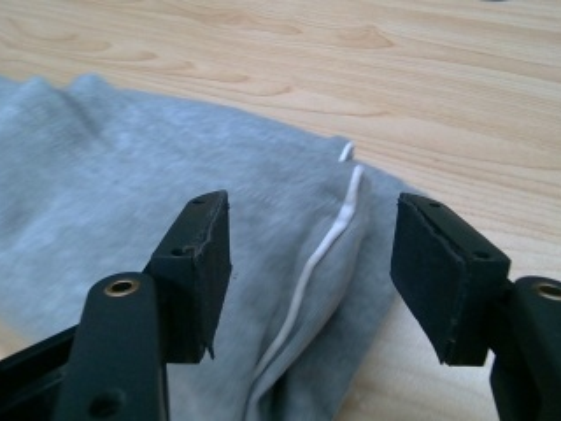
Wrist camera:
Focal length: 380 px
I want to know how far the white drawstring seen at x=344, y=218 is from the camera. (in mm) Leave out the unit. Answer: 175
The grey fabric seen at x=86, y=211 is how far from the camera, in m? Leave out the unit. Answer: 0.199
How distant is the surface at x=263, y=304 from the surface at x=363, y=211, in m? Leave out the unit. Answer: 0.063
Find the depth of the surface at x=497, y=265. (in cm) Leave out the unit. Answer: 7.1
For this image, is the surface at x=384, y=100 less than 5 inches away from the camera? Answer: Nope
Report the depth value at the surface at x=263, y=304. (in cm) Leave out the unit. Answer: 15.9
